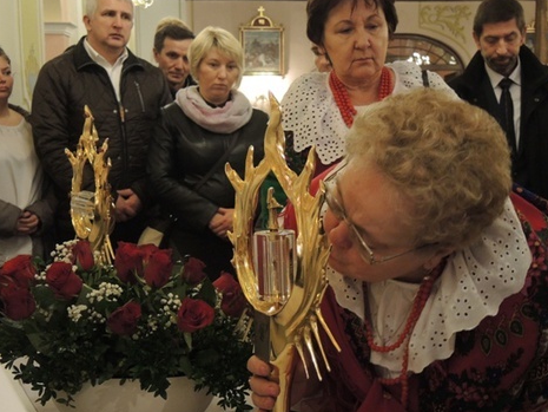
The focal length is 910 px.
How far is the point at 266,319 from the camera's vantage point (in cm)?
130

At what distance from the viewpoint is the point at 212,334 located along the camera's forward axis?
1.50 metres

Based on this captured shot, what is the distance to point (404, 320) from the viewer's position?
1.51 metres

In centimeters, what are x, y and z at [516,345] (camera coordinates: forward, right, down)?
(150, 41, 23)

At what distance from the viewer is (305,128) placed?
237 cm

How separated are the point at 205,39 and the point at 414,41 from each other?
35.0 feet

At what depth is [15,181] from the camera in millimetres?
3711

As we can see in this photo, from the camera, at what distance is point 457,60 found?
13834 mm

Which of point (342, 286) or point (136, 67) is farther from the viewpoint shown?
point (136, 67)

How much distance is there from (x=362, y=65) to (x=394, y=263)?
1122 millimetres

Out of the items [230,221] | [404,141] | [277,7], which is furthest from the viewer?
[277,7]

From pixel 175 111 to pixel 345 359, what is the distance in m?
2.09

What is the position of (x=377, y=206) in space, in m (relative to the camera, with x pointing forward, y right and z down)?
(1.33, 0.15, 0.00)

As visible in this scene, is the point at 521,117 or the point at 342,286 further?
the point at 521,117

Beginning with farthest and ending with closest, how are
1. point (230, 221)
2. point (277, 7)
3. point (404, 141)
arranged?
point (277, 7) → point (230, 221) → point (404, 141)

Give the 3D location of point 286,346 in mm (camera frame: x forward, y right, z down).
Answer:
(1275, 18, 198)

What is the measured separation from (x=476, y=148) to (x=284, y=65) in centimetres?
1241

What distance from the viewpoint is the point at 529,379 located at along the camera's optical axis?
154 cm

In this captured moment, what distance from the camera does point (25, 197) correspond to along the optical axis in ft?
12.2

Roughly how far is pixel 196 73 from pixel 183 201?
1.80 ft

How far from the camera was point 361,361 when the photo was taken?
1.56 m

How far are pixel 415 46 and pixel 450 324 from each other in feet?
42.0

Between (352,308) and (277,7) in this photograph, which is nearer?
(352,308)
